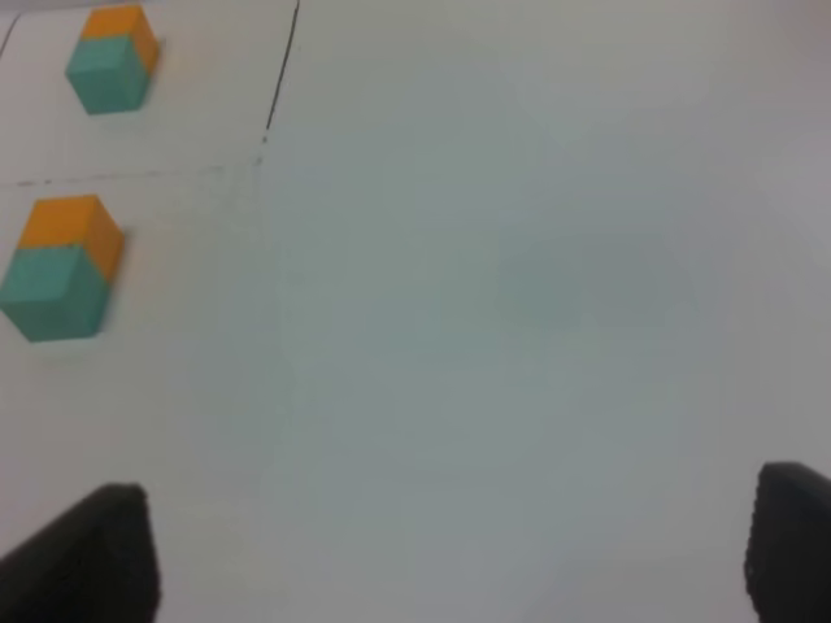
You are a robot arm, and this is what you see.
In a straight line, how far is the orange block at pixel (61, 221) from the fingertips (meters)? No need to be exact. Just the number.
0.41

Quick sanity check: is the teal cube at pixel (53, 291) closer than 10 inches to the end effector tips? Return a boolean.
false

